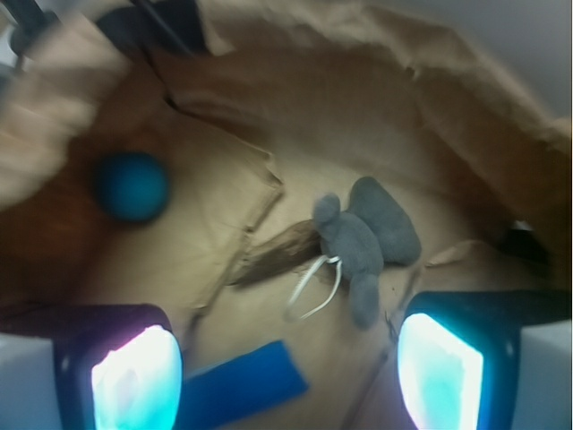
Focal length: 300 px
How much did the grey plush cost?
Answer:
I can't tell its price from the photo.
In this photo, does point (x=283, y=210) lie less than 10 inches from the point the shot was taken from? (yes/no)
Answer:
yes
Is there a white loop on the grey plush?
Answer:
Yes, a thin white loop is attached to it.
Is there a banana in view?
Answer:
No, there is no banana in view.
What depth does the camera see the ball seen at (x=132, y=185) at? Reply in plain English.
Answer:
Around 6.9 inches.
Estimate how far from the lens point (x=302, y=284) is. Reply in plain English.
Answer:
I'd estimate 6.5 inches.
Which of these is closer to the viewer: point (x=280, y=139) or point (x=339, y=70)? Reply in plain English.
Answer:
Point (x=339, y=70).
